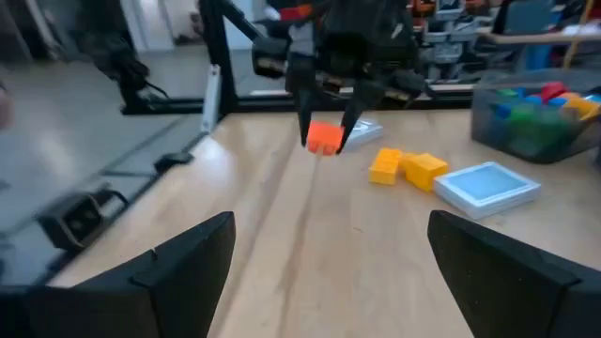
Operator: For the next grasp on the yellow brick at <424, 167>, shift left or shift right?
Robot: right
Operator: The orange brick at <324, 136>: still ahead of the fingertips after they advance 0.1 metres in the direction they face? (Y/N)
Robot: Y
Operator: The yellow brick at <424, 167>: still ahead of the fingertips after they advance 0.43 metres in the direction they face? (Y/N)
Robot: N
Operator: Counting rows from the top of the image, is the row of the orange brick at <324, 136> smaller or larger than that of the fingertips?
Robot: smaller
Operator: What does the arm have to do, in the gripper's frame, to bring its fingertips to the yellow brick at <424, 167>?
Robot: right: 0.136 metres, then down: 0.068 metres, then forward: 0.249 metres
